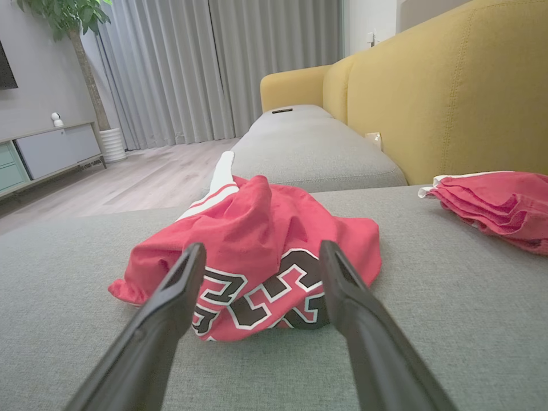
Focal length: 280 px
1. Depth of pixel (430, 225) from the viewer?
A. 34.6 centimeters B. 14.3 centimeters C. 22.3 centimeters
A.
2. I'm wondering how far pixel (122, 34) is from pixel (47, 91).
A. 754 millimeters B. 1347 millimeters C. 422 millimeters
B.
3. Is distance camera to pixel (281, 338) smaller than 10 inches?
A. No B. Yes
B.
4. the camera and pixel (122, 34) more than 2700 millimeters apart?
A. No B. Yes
B.
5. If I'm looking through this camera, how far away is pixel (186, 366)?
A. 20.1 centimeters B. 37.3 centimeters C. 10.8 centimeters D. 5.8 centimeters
A.
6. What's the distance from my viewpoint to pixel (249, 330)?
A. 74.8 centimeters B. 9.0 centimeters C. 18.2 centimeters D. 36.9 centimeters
C.
